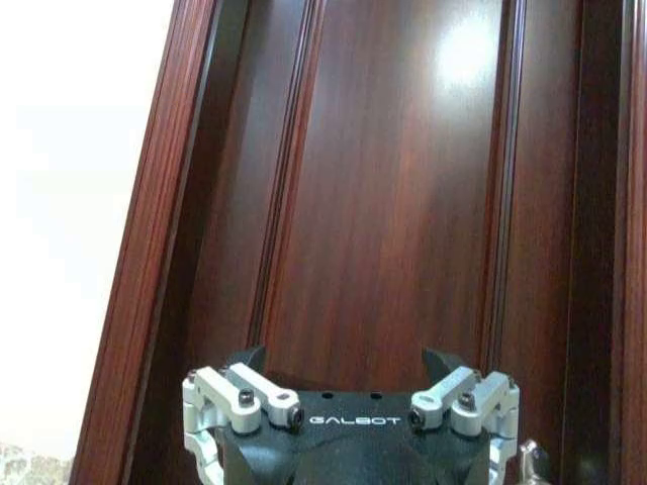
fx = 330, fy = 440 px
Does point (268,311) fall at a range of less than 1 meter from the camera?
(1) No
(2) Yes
(2)
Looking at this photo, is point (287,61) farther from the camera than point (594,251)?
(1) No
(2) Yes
(2)
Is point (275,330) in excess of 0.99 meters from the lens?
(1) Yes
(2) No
(2)
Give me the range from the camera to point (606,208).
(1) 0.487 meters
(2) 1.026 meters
(1)
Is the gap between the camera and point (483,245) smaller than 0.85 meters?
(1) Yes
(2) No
(1)
